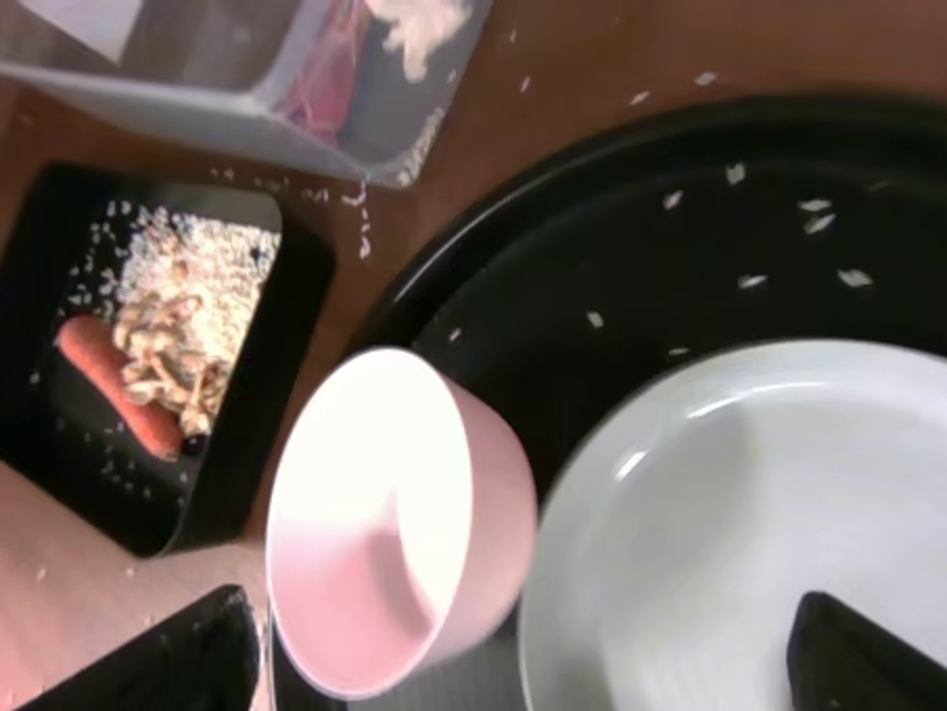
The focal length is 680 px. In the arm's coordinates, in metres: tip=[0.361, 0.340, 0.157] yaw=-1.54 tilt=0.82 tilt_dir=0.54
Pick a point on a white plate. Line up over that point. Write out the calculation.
White plate: pixel (845, 469)
Going straight down, the gripper lands at: (727, 590)
Error right in the image ≈ 0.040 m
Error up in the image ≈ 0.038 m
Image right, in the arm's axes = (cos(yaw), sin(yaw)) = (cos(-1.54), sin(-1.54)) = (0.031, -1.000)
Image up, in the arm's axes = (-sin(yaw), cos(yaw)) = (1.000, 0.031)
Move = error right × image right + error up × image up = 0.040 × (0.031, -1.000) + 0.038 × (1.000, 0.031) = (0.039, -0.039) m
Goal = tip + move = (0.361, 0.340) + (0.039, -0.039) = (0.400, 0.301) m
Length of the move = √(0.039² + (-0.039)²) = 0.055 m
Lined up to begin with (within 0.02 m)? 0.055 ≥ 0.02, so no
